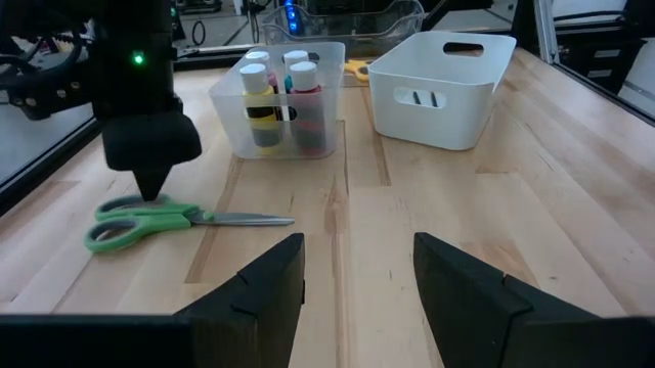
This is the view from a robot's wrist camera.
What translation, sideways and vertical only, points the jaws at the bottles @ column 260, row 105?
8.5 cm left, 1.7 cm up

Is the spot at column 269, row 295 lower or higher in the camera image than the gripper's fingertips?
lower

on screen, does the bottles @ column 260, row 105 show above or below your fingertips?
above

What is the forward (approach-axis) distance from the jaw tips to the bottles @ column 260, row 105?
26.2 cm

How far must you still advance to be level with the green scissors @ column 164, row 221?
17.8 cm

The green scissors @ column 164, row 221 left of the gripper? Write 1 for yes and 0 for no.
1

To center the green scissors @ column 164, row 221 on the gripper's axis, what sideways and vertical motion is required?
16.4 cm left, 7.8 cm down

